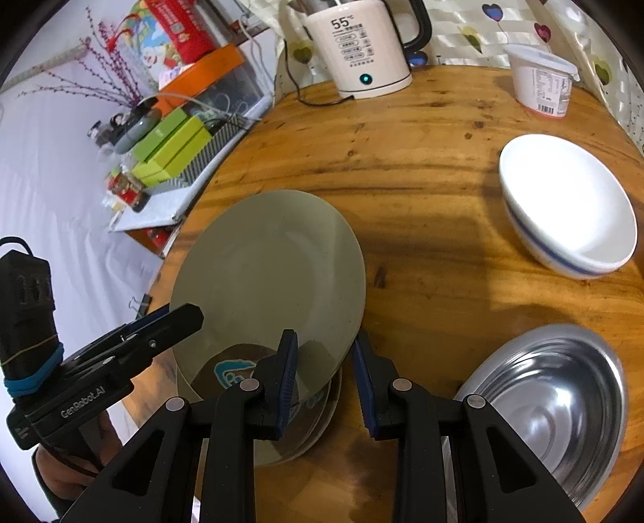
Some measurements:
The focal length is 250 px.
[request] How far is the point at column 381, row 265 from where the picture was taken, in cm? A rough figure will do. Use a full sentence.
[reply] Looking through the camera, the point at column 381, row 265 is about 18 cm away.
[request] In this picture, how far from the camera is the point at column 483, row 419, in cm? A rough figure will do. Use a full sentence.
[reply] The point at column 483, row 419 is at a depth of 5 cm.
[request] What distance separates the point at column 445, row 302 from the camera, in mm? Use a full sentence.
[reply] Relative to the camera, the point at column 445, row 302 sits at a depth of 151 mm.
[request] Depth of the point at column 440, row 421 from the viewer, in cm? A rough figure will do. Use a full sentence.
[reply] The z-distance from the camera to the point at column 440, row 421 is 6 cm.
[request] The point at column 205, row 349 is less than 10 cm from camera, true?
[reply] no
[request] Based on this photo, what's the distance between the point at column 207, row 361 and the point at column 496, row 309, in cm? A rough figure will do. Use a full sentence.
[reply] As the crow flies, the point at column 207, row 361 to the point at column 496, row 309 is 20 cm.
